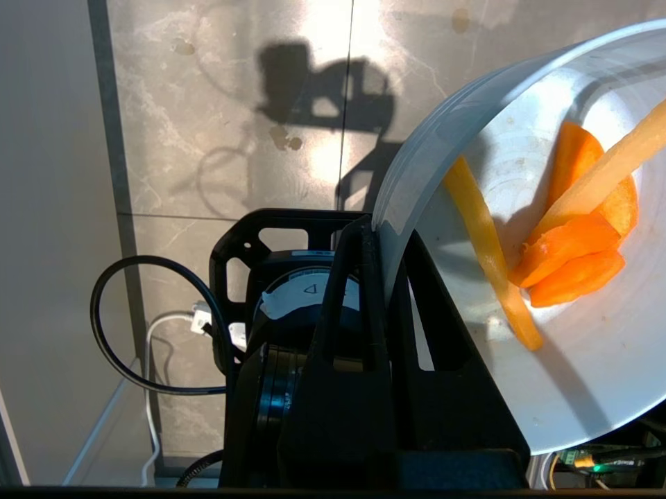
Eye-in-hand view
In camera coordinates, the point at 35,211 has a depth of 0.489 metres.
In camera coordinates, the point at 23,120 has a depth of 0.460 metres.
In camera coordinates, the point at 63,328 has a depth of 0.550 metres.
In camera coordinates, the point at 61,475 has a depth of 0.551 metres.
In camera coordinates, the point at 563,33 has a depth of 0.674 metres.
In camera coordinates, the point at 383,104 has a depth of 0.718 metres.
